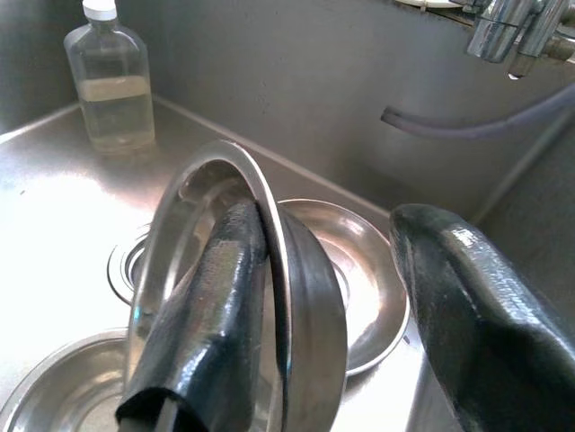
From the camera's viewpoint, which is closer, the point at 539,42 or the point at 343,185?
the point at 539,42

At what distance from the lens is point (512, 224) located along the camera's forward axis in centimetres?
30.9

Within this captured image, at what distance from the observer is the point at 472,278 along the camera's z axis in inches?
2.42

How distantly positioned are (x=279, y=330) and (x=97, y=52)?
40.4 centimetres

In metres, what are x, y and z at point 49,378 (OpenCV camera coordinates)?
(-0.173, 0.119, 0.256)

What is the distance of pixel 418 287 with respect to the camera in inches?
3.06

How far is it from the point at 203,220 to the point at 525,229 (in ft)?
0.834

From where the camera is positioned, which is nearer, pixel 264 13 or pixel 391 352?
pixel 391 352

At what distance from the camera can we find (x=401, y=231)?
0.087m

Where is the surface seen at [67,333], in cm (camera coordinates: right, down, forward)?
(-19.0, 10.3, 30.4)

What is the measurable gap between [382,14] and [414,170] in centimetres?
16.0

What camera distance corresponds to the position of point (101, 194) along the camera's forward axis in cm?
41.2

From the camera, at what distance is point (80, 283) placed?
33.9cm

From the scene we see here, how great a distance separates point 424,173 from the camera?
39.1 cm

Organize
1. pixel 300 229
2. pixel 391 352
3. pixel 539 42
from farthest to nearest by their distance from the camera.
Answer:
1. pixel 391 352
2. pixel 539 42
3. pixel 300 229

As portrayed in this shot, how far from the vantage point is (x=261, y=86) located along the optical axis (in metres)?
0.434

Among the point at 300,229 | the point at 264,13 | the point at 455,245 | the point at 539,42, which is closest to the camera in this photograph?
the point at 455,245

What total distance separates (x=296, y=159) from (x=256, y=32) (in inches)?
6.20

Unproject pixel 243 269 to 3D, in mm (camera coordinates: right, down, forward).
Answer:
(-8, 10, 67)

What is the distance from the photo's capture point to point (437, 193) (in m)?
0.396

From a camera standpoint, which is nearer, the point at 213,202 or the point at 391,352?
the point at 213,202

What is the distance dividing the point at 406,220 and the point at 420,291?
0.70 inches

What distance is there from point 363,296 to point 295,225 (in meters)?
0.279
